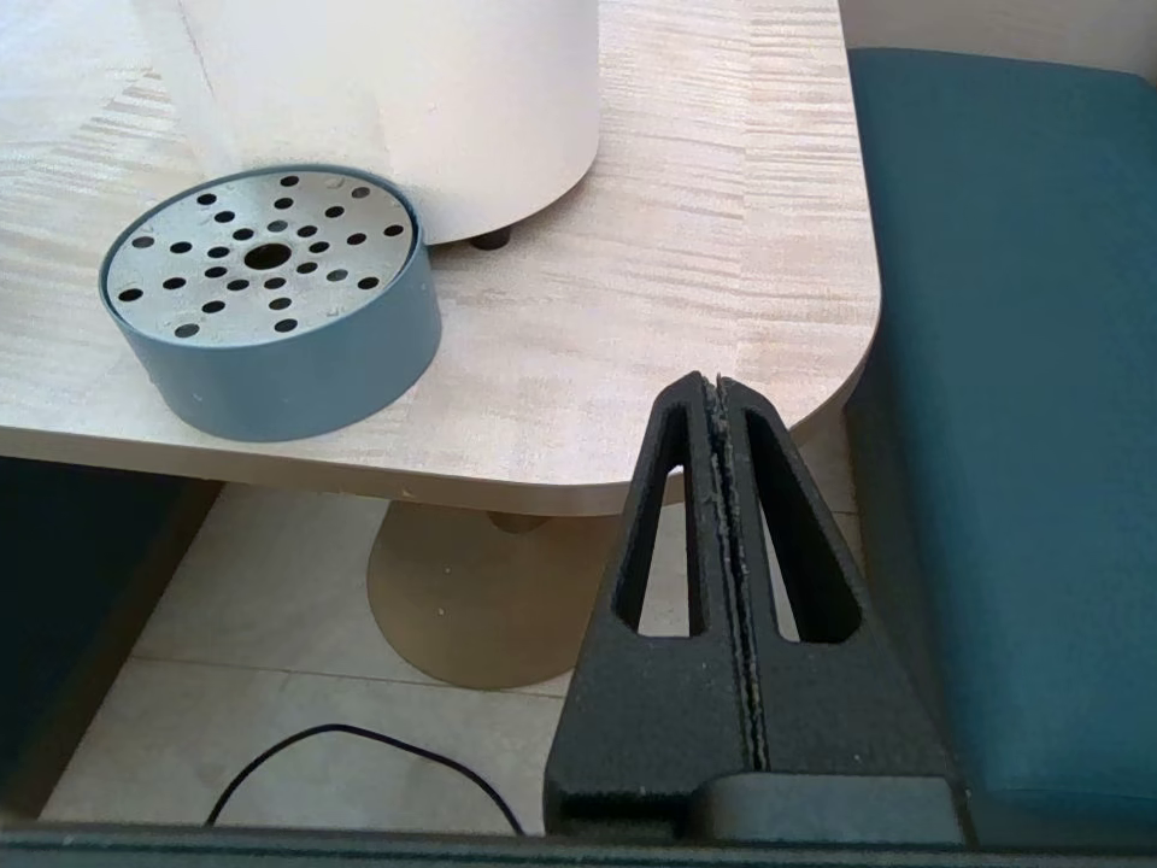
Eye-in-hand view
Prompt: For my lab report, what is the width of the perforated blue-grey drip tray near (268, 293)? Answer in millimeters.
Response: About 110 millimeters.

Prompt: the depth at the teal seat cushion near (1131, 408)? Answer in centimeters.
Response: Somewhere near 75.3 centimeters.

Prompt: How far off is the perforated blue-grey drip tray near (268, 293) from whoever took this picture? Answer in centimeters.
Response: Looks like 29.0 centimeters.

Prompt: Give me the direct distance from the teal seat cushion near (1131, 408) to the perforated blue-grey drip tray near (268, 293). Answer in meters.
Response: I'd say 0.775 meters.

